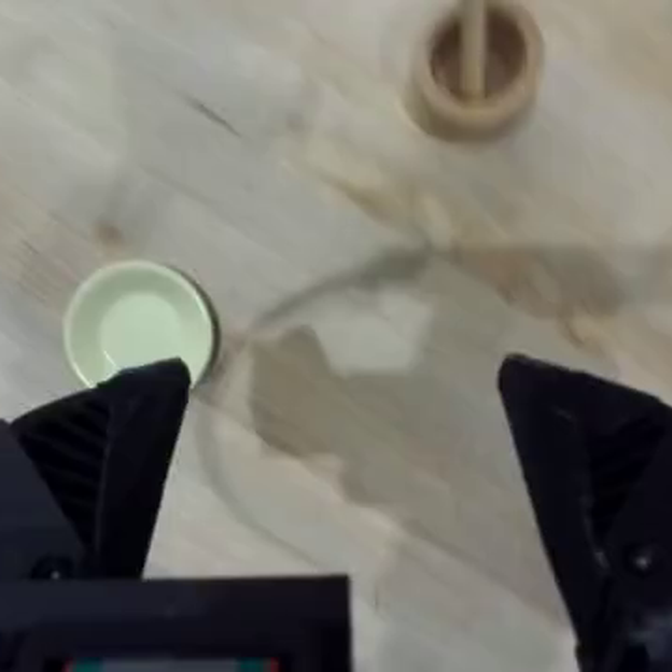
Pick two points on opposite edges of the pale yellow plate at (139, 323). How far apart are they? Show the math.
True size: about 8.2 cm
Opposite edges: (64, 321), (217, 324)
Apparent size = sqrt((217 - 64)^2 + (324 - 321)^2) = 153 px
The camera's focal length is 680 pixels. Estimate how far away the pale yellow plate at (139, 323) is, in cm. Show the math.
Depth = focal length * true size / apparent size = 680 * 8.2 / 153 = 36.4 cm
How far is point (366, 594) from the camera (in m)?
0.380
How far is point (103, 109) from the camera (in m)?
0.366
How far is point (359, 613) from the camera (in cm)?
38.0
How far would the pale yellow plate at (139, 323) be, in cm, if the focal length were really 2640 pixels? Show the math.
Depth = focal length * true size / apparent size = 2640 * 8.2 / 153 = 141.5 cm
